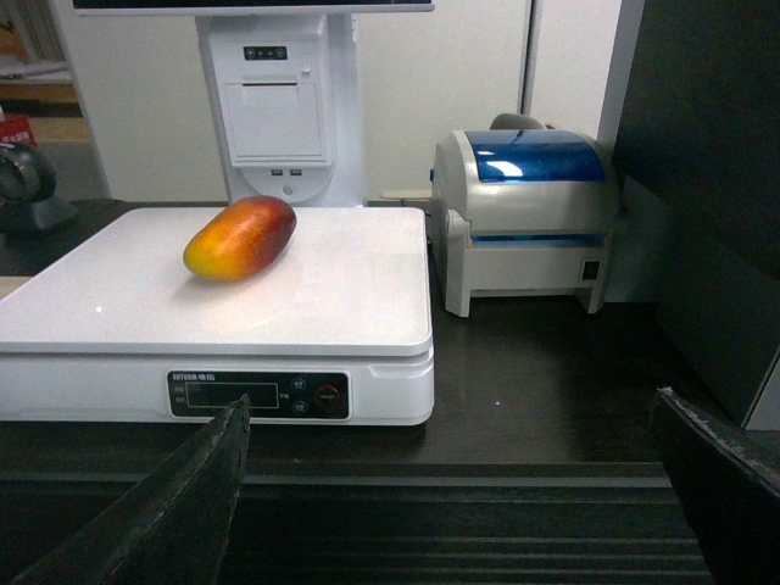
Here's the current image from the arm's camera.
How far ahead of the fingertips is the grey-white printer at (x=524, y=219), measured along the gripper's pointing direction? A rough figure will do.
0.39 metres
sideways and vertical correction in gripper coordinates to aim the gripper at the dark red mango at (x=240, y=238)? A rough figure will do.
left: 0.14 metres / down: 0.09 metres
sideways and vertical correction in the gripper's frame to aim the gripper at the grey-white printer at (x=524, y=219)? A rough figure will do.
right: 0.11 metres / down: 0.10 metres
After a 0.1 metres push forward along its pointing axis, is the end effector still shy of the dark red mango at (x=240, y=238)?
yep
